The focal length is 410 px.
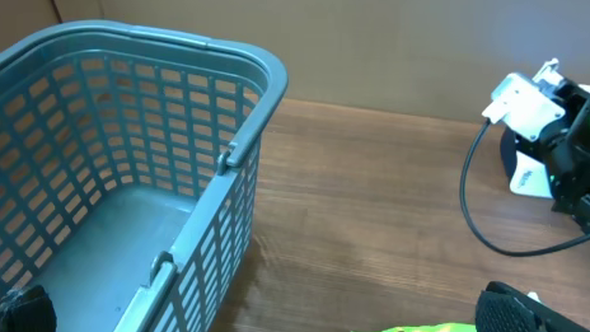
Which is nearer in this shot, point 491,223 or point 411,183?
point 491,223

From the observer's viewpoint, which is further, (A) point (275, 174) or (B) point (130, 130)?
(A) point (275, 174)

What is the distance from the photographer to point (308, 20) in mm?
733

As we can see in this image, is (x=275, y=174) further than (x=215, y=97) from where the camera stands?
Yes

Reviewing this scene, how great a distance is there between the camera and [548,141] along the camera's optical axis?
507mm

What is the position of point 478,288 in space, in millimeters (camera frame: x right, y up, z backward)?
(239, -160, -555)

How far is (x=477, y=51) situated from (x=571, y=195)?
33.4 cm

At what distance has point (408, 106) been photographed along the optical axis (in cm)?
81.0

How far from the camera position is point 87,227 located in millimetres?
556

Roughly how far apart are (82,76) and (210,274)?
0.31 m

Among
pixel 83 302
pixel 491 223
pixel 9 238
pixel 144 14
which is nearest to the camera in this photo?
pixel 9 238

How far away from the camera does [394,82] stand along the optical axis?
2.562ft

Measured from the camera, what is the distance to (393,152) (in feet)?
2.44

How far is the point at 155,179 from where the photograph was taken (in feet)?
1.99

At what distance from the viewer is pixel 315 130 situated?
0.78 m

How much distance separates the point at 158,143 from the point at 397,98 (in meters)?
0.47

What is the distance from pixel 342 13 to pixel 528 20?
0.29m

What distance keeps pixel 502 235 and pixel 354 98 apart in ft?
1.19

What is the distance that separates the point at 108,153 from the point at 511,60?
0.66 meters

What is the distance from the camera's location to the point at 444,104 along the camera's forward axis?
79.5cm

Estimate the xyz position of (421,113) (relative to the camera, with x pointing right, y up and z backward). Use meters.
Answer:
(0.244, 0.102, -0.818)

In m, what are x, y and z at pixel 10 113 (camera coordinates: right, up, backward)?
(-0.313, 0.057, -0.431)

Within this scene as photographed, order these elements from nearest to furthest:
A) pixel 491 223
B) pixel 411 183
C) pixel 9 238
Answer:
pixel 9 238 < pixel 491 223 < pixel 411 183
